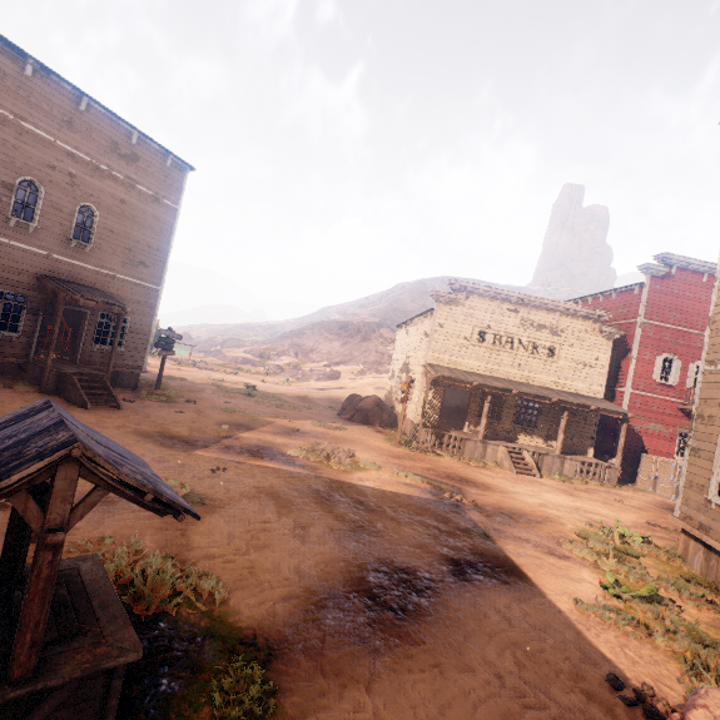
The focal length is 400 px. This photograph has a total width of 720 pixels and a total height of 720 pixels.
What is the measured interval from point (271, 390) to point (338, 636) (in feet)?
95.0

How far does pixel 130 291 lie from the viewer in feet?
57.5

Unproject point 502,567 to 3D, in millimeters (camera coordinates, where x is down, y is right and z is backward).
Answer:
(4001, 2732, -7893)

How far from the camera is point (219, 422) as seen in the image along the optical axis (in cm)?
1560

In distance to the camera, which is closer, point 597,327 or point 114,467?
point 114,467

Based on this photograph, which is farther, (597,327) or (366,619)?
(597,327)

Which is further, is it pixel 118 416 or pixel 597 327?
pixel 597 327

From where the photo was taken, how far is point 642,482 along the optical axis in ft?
71.6

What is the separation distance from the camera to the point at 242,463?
35.2 feet

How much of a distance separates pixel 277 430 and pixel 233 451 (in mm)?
5000

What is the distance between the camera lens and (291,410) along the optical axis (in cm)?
2376

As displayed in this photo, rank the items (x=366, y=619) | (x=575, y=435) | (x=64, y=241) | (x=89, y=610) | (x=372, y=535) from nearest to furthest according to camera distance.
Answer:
(x=89, y=610), (x=366, y=619), (x=372, y=535), (x=64, y=241), (x=575, y=435)

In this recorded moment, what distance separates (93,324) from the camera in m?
16.3

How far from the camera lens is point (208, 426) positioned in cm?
1444

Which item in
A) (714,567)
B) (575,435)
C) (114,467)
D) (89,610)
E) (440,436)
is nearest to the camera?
(114,467)

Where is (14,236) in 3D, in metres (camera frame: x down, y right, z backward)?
(-4.29, -11.99, -13.37)

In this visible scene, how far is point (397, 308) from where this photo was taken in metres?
69.7

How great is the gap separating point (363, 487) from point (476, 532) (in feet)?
10.2

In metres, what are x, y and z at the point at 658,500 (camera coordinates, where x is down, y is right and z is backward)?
(6.52, 13.82, -19.29)

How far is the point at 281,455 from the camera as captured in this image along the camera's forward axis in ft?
41.0

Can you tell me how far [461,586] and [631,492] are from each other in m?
17.3

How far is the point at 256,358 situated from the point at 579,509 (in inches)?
1849

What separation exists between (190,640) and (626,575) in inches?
353
